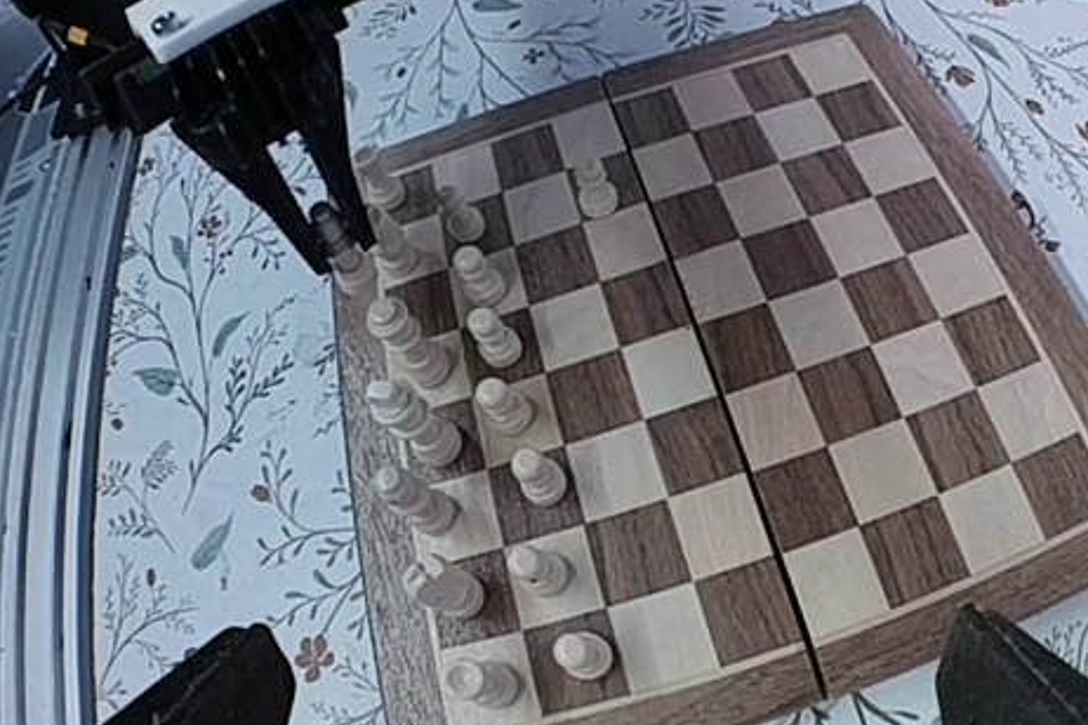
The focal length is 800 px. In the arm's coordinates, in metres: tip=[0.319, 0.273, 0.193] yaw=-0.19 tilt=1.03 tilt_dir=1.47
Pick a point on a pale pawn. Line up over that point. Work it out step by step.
Pale pawn: pixel (403, 493)
Going straight down, the gripper lands at: (688, 708)
Error right in the image ≈ -0.096 m
Error up in the image ≈ 0.077 m
Image right, in the arm's axes = (cos(yaw), sin(yaw)) = (cos(-0.19), sin(-0.19)) = (0.982, -0.189)
Image up, in the arm's axes = (-sin(yaw), cos(yaw)) = (0.189, 0.982)
Move = error right × image right + error up × image up = -0.096 × (0.982, -0.189) + 0.077 × (0.189, 0.982) = (-0.080, 0.094) m
Goal = tip + move = (0.319, 0.273) + (-0.080, 0.094) = (0.239, 0.367) m
Distance to move = √((-0.080)² + 0.094²) = 0.123 m
Already lined up (within 0.02 m)? 0.123 ≥ 0.02, so no
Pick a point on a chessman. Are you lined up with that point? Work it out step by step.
Chessman: pixel (436, 582)
Going straight down, the gripper lands at: (688, 708)
Error right in the image ≈ -0.079 m
Error up in the image ≈ 0.043 m
Image right, in the arm's axes = (cos(yaw), sin(yaw)) = (cos(-0.19), sin(-0.19)) = (0.982, -0.189)
Image up, in the arm's axes = (-sin(yaw), cos(yaw)) = (0.189, 0.982)
Move = error right × image right + error up × image up = -0.079 × (0.982, -0.189) + 0.043 × (0.189, 0.982) = (-0.069, 0.057) m
Goal = tip + move = (0.319, 0.273) + (-0.069, 0.057) = (0.250, 0.330) m
Distance to move = √((-0.069)² + 0.057²) = 0.089 m
Lined up (within 0.02 m)? 0.089 ≥ 0.02, so no
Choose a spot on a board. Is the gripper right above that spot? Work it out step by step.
Board: pixel (839, 417)
Going straight down, the gripper lands at: (688, 708)
Error right in the image ≈ 0.058 m
Error up in the image ≈ 0.095 m
Image right, in the arm's axes = (cos(yaw), sin(yaw)) = (cos(-0.19), sin(-0.19)) = (0.982, -0.189)
Image up, in the arm's axes = (-sin(yaw), cos(yaw)) = (0.189, 0.982)
Move = error right × image right + error up × image up = 0.058 × (0.982, -0.189) + 0.095 × (0.189, 0.982) = (0.075, 0.082) m
Goal = tip + move = (0.319, 0.273) + (0.075, 0.082) = (0.394, 0.355) m
Distance to move = √(0.075² + 0.082²) = 0.111 m
Lined up (within 0.02 m)? 0.111 ≥ 0.02, so no
